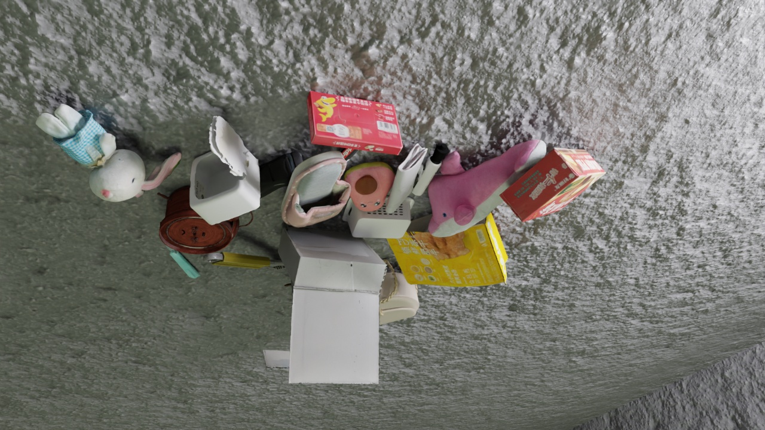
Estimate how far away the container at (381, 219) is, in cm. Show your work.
Edge pixels: (342, 218), (411, 218)
True size parallel to the image plane ≈ 13.1 cm
Size in pixels = 411 − 342 = 69 px
Focal length ≈ 550 px
Distance = focal length × true size / size in pixels = 550 × 13.1 / 69 = 104.4 cm
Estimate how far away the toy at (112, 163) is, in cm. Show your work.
Edge pixels: (36, 121), (164, 180)
True size parallel to the image plane ≈ 20.0 cm
Size in pixels = √((164 − 36)² + (180 − 121)²) = 141 px
Distance = focal length × true size / size in pixels = 550 × 20.0 / 141 = 78.0 cm
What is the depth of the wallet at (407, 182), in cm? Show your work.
Edge pixels: (419, 144), (389, 213)
True size parallel to the image plane ≈ 12.9 cm
Size in pixels = √((419 − 389)² + (213 − 144)²) = 75 px
Distance = focal length × true size / size in pixels = 550 × 12.9 / 75 = 94.6 cm
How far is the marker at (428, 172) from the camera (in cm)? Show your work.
Edge pixels: (445, 143), (417, 196)
True size parallel to the image plane ≈ 10.5 cm
Size in pixels = √((445 − 417)² + (196 − 143)²) = 60 px
Distance = focal length × true size / size in pixels = 550 × 10.5 / 60 = 96.2 cm
